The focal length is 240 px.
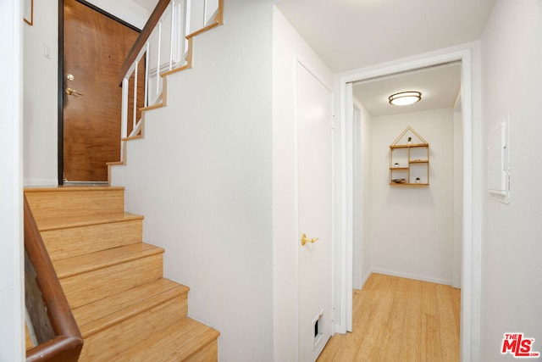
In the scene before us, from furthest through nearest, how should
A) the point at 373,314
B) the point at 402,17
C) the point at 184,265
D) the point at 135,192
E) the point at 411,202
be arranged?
1. the point at 411,202
2. the point at 373,314
3. the point at 135,192
4. the point at 184,265
5. the point at 402,17

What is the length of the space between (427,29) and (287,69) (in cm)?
91

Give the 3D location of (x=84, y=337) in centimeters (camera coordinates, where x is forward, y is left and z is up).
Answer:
(112, 87, -73)

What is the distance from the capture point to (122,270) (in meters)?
1.52

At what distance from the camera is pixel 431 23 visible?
1.42 meters

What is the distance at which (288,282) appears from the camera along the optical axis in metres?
1.40

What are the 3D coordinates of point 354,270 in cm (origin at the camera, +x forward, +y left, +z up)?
(308, -107, -114)

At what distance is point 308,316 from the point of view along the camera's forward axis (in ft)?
5.43

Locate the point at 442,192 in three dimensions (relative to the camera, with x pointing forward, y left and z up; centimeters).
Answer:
(327, -234, -16)

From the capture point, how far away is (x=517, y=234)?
986mm

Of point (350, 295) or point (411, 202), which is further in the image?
point (411, 202)

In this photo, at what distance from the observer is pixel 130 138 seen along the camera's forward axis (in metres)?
2.09

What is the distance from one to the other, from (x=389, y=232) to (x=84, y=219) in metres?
3.68

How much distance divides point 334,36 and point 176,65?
1362mm

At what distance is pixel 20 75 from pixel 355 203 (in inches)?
125

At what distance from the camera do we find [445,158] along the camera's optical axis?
10.6 ft

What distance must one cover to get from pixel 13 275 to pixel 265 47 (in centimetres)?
132

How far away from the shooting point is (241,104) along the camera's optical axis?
4.54 feet

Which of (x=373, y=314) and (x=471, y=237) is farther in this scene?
(x=373, y=314)

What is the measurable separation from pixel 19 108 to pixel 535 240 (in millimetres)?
1433

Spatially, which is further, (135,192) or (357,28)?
(135,192)

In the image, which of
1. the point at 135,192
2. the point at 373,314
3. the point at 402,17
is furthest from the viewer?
the point at 373,314

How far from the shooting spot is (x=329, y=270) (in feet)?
6.61
